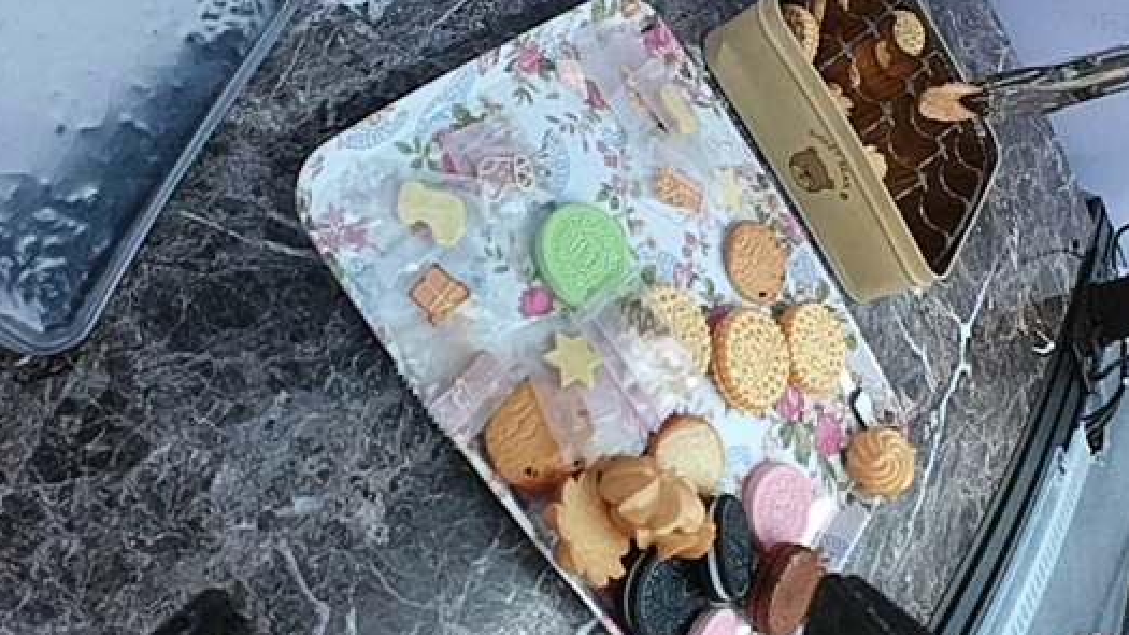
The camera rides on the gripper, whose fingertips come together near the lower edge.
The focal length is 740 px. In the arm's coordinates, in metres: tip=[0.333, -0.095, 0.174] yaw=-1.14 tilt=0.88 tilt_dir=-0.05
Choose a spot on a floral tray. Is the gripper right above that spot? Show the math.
Floral tray: pixel (590, 138)
Where the gripper would land: (297, 545)
Offset right in the image: about 0.117 m
Offset up in the image: about 0.172 m
Image right, in the arm's axes = (cos(yaw), sin(yaw)) = (cos(-1.14), sin(-1.14)) = (0.418, -0.909)
Image up, in the arm's axes = (-sin(yaw), cos(yaw)) = (0.909, 0.418)
Move = offset right * image right + offset up * image up = 0.117 * (0.418, -0.909) + 0.172 * (0.909, 0.418) = (0.205, -0.034) m
Goal = tip + move = (0.333, -0.095) + (0.205, -0.034) = (0.538, -0.129) m
Length of the move = sqrt(0.205^2 + (-0.034)^2) = 0.208 m
Lined up (within 0.02 m)? 0.208 >= 0.02, so no
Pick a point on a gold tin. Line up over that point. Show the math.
Gold tin: pixel (891, 235)
Where the gripper would land: (297, 545)
Offset right in the image: about 0.277 m
Offset up in the image: about 0.137 m
Image right, in the arm's axes = (cos(yaw), sin(yaw)) = (cos(-1.14), sin(-1.14)) = (0.418, -0.909)
Image up, in the arm's axes = (-sin(yaw), cos(yaw)) = (0.909, 0.418)
Move = offset right * image right + offset up * image up = 0.277 * (0.418, -0.909) + 0.137 * (0.909, 0.418) = (0.240, -0.195) m
Goal = tip + move = (0.333, -0.095) + (0.240, -0.195) = (0.573, -0.290) m
Length of the move = sqrt(0.240^2 + (-0.195)^2) = 0.309 m
Lined up to begin with (within 0.02 m)? 0.309 >= 0.02, so no
